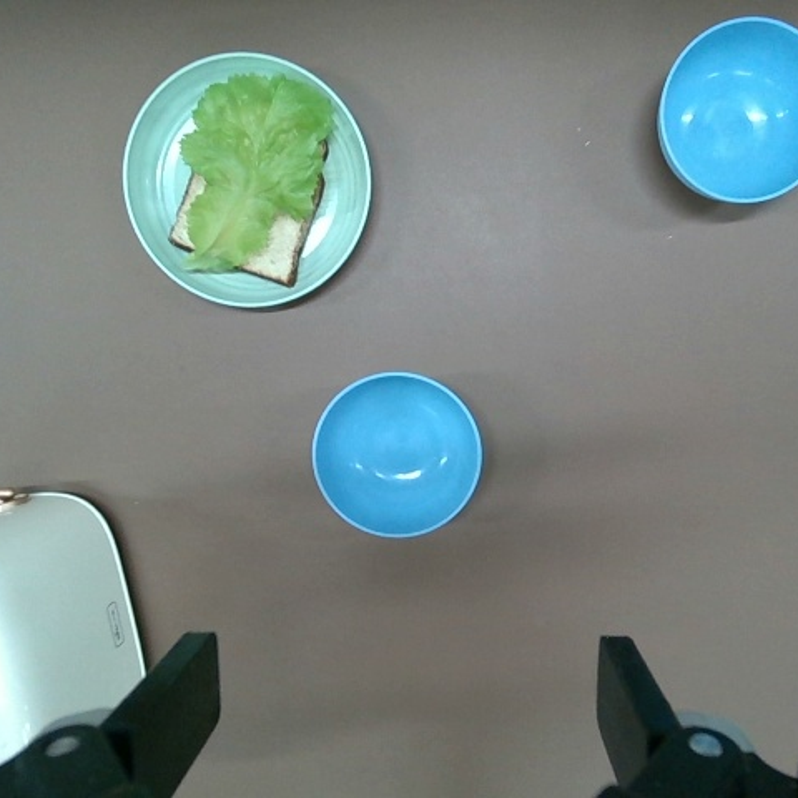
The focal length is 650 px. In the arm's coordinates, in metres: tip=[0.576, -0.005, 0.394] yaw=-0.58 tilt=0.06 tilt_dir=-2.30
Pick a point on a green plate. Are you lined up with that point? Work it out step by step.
Green plate: pixel (341, 205)
Going straight down, the gripper lands at: (444, 413)
Offset right in the image ≈ -0.083 m
Offset up in the image ≈ 0.173 m
Image right, in the arm's axes = (cos(yaw), sin(yaw)) = (cos(-0.58), sin(-0.58)) = (0.836, -0.548)
Image up, in the arm's axes = (-sin(yaw), cos(yaw)) = (0.548, 0.836)
Move = offset right × image right + offset up × image up = -0.083 × (0.836, -0.548) + 0.173 × (0.548, 0.836) = (0.025, 0.190) m
Goal = tip + move = (0.576, -0.005) + (0.025, 0.190) = (0.601, 0.185) m
Distance to move = √(0.025² + 0.190²) = 0.192 m
Lined up (within 0.02 m)? 0.192 ≥ 0.02, so no
